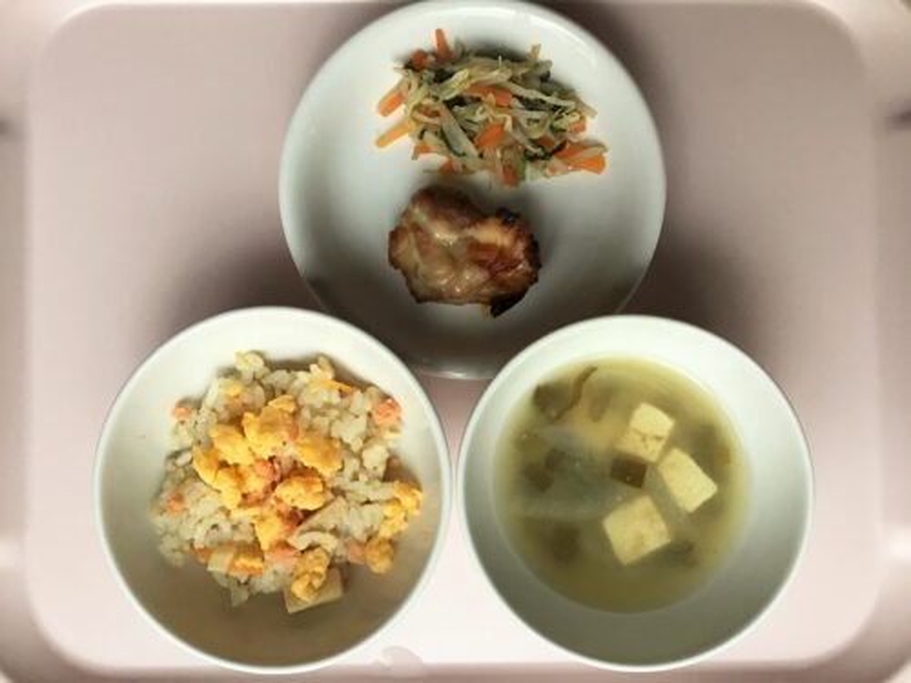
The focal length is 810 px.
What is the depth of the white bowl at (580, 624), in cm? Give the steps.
Edge pixels: (460, 491), (814, 491)
Actual span ≈ 13.9 cm
Span in pixels = 814 − 460 = 354 px
Depth = focal length × actual span / span in pixels = 810 × 13.9 / 354 = 31.8 cm
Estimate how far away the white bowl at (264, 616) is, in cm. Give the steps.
Edge pixels: (274, 308), (274, 670)
Actual span ≈ 14.1 cm
Span in pixels = 670 − 308 = 362 px
Depth = focal length × actual span / span in pixels = 810 × 14.1 / 362 = 31.5 cm
